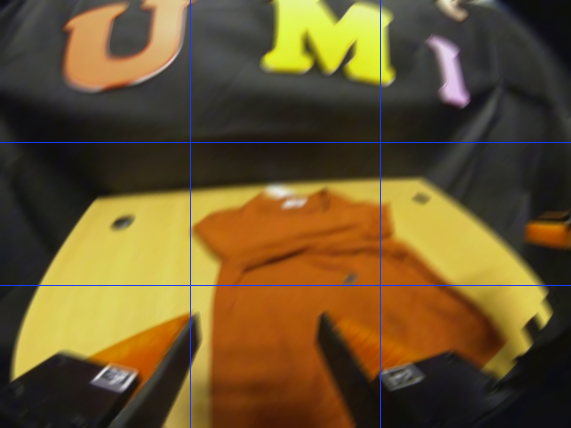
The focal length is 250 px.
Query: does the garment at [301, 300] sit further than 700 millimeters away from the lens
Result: no
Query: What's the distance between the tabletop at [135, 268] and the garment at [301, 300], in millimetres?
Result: 281 millimeters
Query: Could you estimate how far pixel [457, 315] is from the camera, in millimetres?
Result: 286 millimeters
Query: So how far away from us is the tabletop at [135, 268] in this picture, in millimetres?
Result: 346 millimeters
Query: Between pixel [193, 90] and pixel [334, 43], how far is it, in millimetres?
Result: 351 millimeters
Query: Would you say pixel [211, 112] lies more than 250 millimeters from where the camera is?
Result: yes
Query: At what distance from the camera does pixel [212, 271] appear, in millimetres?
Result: 365 millimeters
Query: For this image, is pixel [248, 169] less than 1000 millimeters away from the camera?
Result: yes
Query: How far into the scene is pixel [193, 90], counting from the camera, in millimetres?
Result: 426 millimeters
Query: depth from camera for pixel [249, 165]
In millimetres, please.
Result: 593 millimeters
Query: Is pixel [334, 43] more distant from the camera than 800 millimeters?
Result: no
